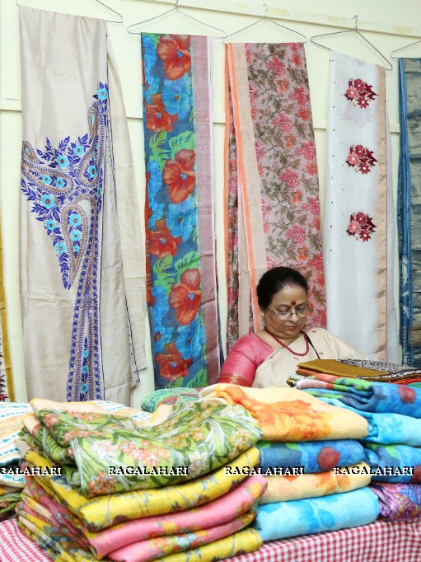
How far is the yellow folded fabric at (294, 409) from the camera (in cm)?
134.9
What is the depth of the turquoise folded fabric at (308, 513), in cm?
129.9
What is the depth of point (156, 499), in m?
1.14
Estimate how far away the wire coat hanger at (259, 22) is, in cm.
334.4
